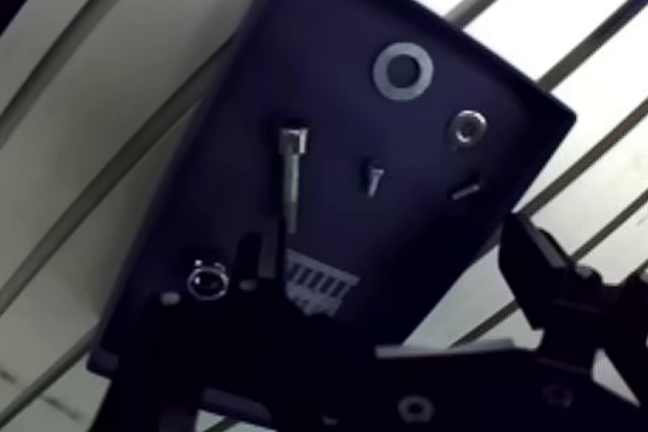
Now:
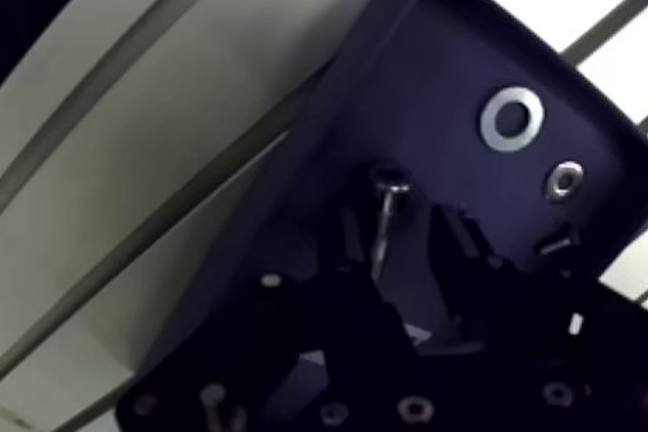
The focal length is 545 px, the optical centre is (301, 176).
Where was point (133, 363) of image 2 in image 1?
[97, 309]
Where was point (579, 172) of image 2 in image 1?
[481, 121]
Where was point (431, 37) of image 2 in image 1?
[318, 4]
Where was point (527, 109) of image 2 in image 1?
[416, 62]
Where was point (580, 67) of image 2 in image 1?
[471, 24]
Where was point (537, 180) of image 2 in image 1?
[438, 128]
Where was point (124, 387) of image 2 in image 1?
[94, 333]
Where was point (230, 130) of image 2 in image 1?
[161, 94]
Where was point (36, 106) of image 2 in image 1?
[7, 81]
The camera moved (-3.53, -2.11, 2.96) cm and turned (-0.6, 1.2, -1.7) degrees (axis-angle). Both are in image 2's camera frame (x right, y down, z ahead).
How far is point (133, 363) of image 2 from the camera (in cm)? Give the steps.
Same point in image 1: (97, 309)
Lens distortion: too large to triangulate
Depth by eye: about 22.2 cm
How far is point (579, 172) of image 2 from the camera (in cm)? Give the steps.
Same point in image 1: (481, 121)
Lens distortion: too large to triangulate
Depth by eye: about 18.5 cm
